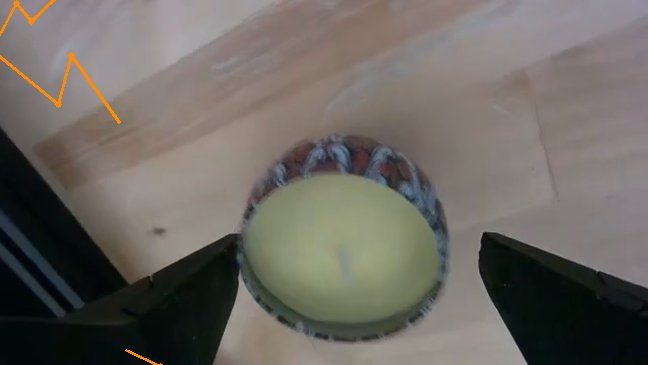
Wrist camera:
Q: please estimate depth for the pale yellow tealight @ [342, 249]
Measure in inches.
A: 3.7 inches
